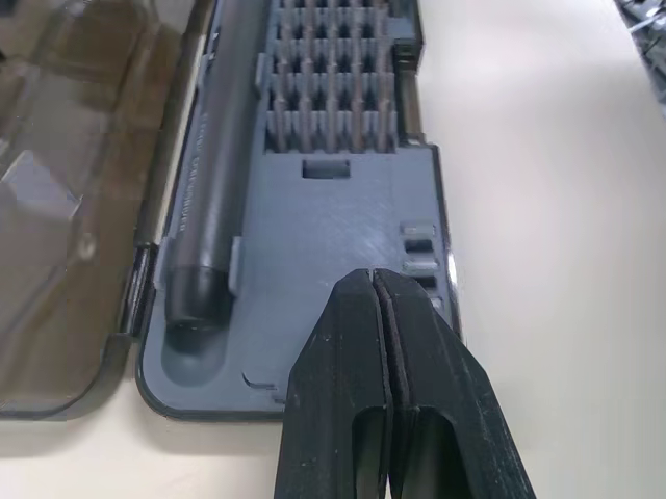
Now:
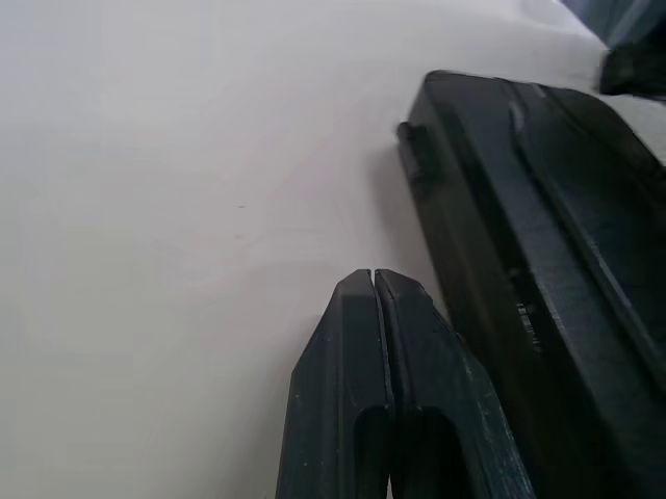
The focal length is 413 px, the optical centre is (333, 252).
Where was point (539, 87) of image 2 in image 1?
out of view
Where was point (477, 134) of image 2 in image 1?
out of view
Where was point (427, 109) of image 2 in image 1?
out of view
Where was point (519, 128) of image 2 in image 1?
out of view
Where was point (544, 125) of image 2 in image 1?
out of view
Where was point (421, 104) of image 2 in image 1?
out of view
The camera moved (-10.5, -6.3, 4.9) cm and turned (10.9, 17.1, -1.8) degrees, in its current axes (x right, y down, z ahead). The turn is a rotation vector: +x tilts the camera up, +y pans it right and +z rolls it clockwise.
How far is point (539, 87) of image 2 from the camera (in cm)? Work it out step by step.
Same point in image 1: out of view, so can't triangulate
Estimated depth ≈ 14.4 cm
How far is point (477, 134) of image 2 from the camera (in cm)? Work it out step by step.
Same point in image 1: out of view, so can't triangulate
Estimated depth ≈ 11.6 cm
